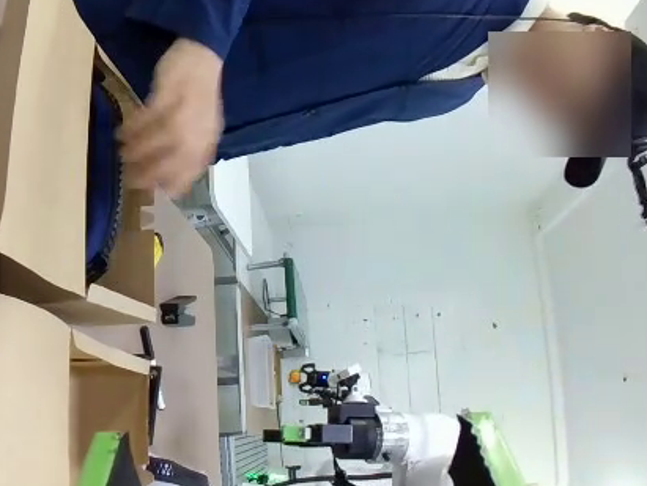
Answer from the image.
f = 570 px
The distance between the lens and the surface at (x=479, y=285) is 413 cm.
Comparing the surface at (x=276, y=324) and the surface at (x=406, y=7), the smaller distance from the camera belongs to the surface at (x=406, y=7).
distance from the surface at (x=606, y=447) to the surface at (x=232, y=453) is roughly 260 cm
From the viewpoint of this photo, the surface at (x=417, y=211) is 427 cm away.
